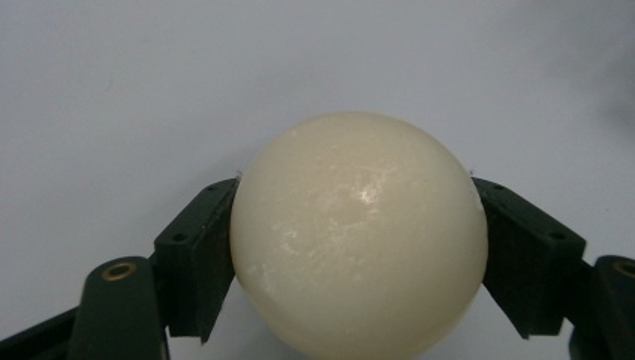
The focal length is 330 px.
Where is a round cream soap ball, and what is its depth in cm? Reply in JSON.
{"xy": [360, 225], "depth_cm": 7.1}
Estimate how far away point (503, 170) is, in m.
0.154
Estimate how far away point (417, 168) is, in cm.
7.6
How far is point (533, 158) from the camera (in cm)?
15.7
